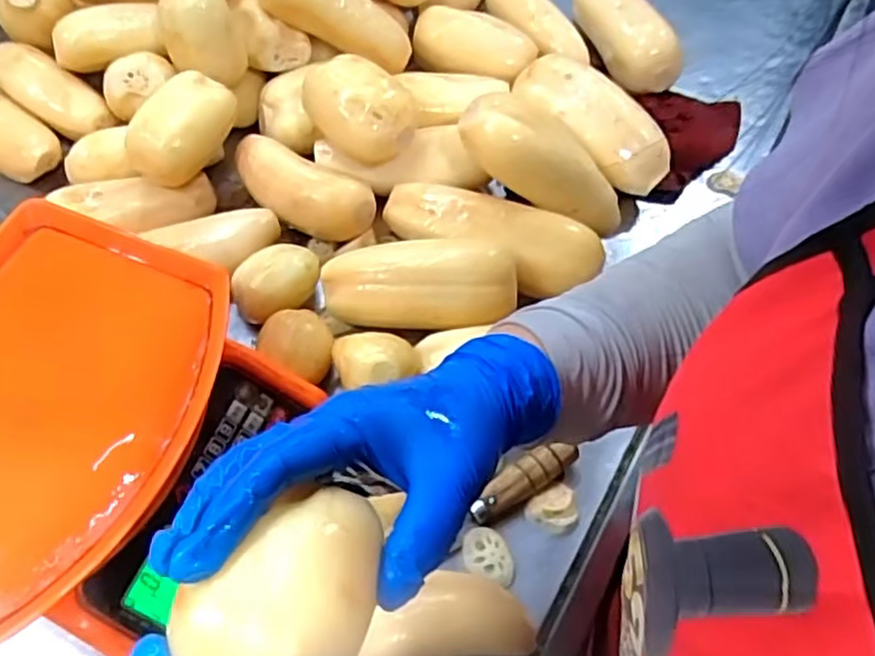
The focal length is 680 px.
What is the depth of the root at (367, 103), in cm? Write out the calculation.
Opposite edges: (304, 110), (417, 110)
Actual span ≈ 10.5 cm
Apparent span = 417 - 304 = 113 px
Depth = focal length · actual span / apparent span = 680 · 10.5 / 113 = 63.2 cm
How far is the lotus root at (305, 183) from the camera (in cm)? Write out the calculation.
Opposite edges: (235, 157), (373, 223)
Actual span ≈ 14.4 cm
Apparent span = √((373 - 235)² + (223 - 157)²) = 153 px
Depth = focal length · actual span / apparent span = 680 · 14.4 / 153 = 64.0 cm
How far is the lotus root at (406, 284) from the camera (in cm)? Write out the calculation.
Opposite edges: (321, 284), (516, 284)
Actual span ≈ 16.4 cm
Apparent span = 516 - 321 = 195 px
Depth = focal length · actual span / apparent span = 680 · 16.4 / 195 = 57.2 cm
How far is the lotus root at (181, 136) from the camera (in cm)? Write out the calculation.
Opposite edges: (206, 76), (154, 182)
Actual span ≈ 10.9 cm
Apparent span = √((206 - 154)² + (182 - 76)²) = 118 px
Depth = focal length · actual span / apparent span = 680 · 10.9 / 118 = 62.8 cm
